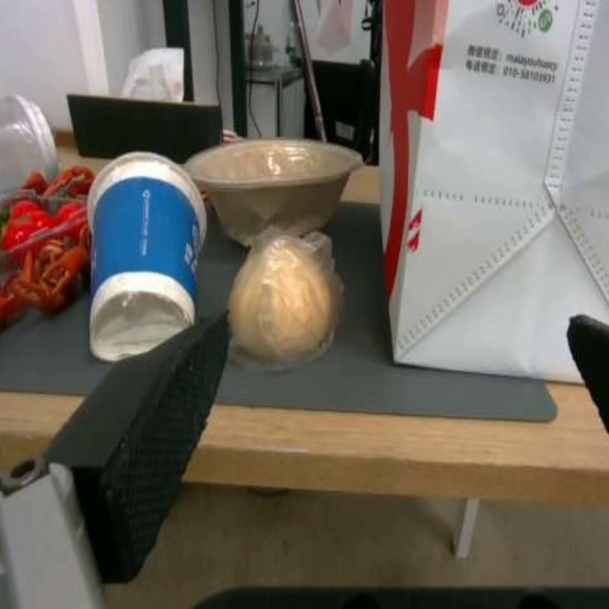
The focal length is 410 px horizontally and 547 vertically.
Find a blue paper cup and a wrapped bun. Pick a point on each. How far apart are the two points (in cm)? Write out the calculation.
Blue paper cup: at (141, 253), depth ≈ 29.1 cm
Wrapped bun: at (283, 302), depth ≈ 28.3 cm
Gap in the image plane ≈ 10.7 cm
Depth gap = 29.1 - 28.3 = 0.8 cm
Straight-line distance = sqrt(gap in the image plane^2 + depth gap^2) = sqrt(10.7^2 + 0.8^2) = 10.7 cm
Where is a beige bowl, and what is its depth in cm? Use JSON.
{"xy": [272, 183], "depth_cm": 40.8}
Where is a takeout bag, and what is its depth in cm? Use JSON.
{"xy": [564, 185], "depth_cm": 26.1}
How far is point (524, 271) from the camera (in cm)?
27.9
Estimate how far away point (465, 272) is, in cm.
28.0
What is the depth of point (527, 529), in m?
1.151
